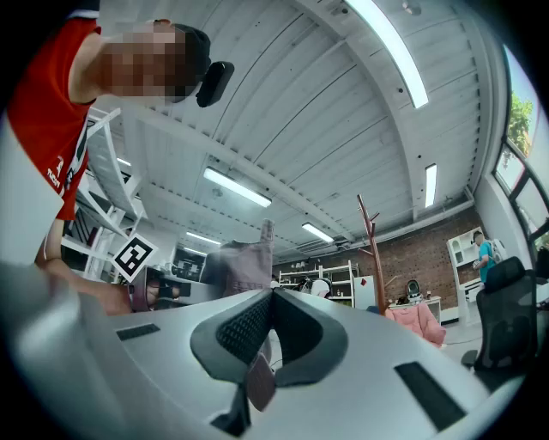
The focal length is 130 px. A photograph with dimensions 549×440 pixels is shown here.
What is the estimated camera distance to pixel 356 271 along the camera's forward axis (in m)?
3.608

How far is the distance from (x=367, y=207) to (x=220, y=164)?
3.244 m

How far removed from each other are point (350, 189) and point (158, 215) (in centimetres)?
627.9

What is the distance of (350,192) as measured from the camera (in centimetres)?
236.0

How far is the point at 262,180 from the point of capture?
2.170 m

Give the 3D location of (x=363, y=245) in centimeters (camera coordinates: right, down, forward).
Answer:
(283.5, 75.2, 365.9)

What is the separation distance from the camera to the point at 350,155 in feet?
5.523

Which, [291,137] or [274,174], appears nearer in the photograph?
[291,137]

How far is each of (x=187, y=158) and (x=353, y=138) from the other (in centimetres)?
275.4

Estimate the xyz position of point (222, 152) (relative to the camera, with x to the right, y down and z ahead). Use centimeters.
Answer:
(-79.2, -105.3, 175.9)

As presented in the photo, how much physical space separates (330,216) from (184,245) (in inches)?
256.91

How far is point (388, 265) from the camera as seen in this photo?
2.908 meters

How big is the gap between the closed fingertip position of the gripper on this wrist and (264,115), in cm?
189.3

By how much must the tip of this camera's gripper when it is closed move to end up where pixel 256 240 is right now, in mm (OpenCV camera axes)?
(-682, 657, 4845)

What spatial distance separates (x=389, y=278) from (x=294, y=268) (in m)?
3.526

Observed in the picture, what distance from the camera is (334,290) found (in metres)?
3.676

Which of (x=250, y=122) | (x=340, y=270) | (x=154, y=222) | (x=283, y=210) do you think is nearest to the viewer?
(x=250, y=122)

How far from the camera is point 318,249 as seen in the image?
4.626 meters

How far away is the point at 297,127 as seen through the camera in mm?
1476

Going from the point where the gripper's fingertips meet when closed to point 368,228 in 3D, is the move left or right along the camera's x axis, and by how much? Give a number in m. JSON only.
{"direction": "right", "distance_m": 0.557}

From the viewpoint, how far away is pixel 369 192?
7.382 feet

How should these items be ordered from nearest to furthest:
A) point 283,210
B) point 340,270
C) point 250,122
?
point 250,122 → point 283,210 → point 340,270

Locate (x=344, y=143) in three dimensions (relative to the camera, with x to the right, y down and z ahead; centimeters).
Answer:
(98.7, -111.6, 154.7)

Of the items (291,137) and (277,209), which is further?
(277,209)

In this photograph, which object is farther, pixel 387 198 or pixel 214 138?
pixel 387 198

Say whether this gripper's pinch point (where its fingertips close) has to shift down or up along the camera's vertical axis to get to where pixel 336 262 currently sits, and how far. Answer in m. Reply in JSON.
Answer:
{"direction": "down", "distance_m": 1.432}

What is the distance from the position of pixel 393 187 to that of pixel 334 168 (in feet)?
4.589
